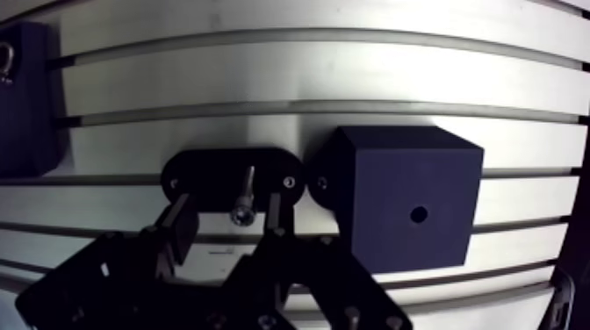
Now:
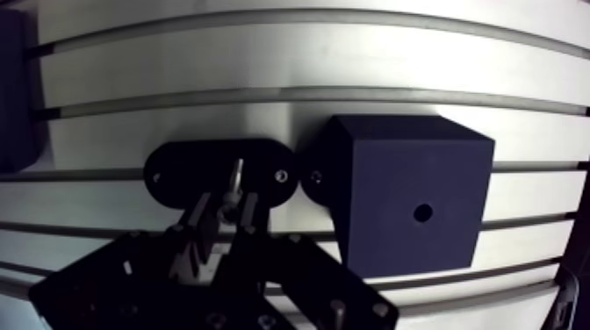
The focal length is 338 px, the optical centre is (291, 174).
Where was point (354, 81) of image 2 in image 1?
[357, 95]
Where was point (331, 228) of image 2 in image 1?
[336, 230]
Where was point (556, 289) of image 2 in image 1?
[551, 290]
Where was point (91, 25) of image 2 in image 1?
[112, 40]
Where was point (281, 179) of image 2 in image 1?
[289, 185]
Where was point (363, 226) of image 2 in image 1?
[365, 227]
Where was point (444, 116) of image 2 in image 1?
[440, 126]
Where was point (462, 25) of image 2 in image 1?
[457, 41]
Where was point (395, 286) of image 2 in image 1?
[397, 286]
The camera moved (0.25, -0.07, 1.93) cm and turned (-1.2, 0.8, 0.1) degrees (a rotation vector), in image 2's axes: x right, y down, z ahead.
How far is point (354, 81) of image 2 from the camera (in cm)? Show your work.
Match in image 1: (357, 95)
Lens distortion: small
Corrected for the turn = (357, 95) rotated by (1.2, -0.8, -0.1) degrees = (352, 88)
Shift in y = 88 - 81 = 7 px, too small to triangulate
Estimated depth ≈ 20.3 cm
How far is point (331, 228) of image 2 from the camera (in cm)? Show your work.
Match in image 1: (336, 230)
Lens distortion: small
Corrected for the turn = (336, 230) rotated by (1.2, -0.8, -0.1) degrees = (331, 223)
Shift in y = 223 - 228 = -5 px, too small to triangulate
Estimated depth ≈ 23.8 cm
